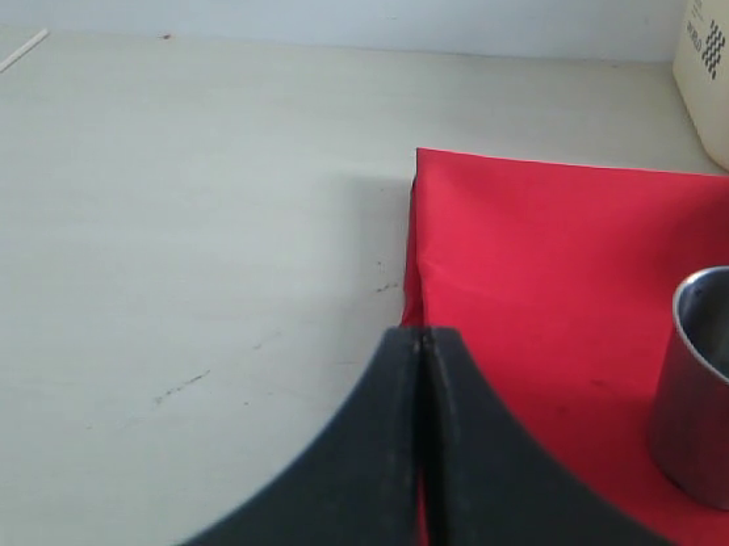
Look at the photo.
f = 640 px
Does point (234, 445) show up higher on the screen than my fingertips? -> No
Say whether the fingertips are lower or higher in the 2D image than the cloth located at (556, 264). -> Lower
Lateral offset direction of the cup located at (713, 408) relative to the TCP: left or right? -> right
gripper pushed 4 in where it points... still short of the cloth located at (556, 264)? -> Yes
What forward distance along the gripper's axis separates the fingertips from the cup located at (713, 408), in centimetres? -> 10.0
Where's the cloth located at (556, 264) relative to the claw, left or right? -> right
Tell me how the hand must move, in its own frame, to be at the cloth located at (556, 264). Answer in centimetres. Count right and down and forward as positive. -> 8.1, 10.0, 25.0
